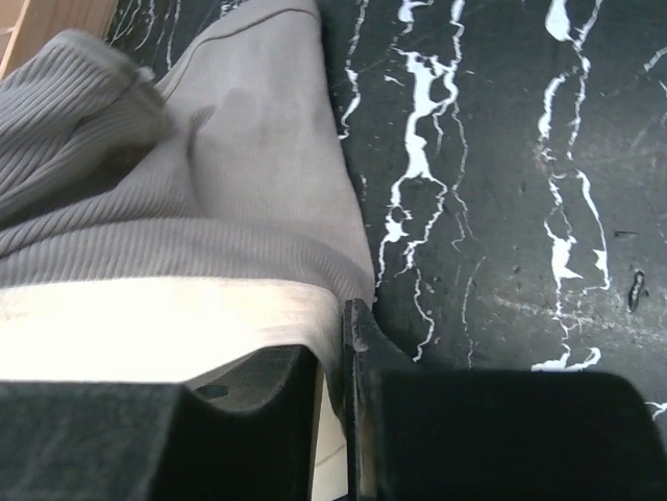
<question>Compared with the jaws, is the garment at (231, 206) on the left or the right?</question>
<answer>left</answer>
